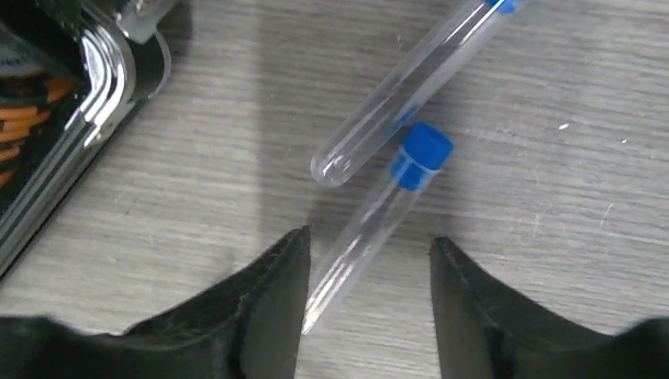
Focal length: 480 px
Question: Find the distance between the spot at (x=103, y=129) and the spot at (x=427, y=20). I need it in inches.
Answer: 3.4 inches.

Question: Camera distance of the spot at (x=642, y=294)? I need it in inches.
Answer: 5.8 inches.

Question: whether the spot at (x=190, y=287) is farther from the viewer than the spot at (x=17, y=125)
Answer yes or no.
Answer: Yes.

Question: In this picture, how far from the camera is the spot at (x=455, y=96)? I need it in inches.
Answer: 5.2 inches.

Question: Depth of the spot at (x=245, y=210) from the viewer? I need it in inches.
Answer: 6.2 inches.

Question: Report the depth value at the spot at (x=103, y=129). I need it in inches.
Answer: 4.6 inches.

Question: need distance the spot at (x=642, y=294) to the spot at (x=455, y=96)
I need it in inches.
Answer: 3.6 inches.

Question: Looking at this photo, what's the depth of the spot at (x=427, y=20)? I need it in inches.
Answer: 4.9 inches.

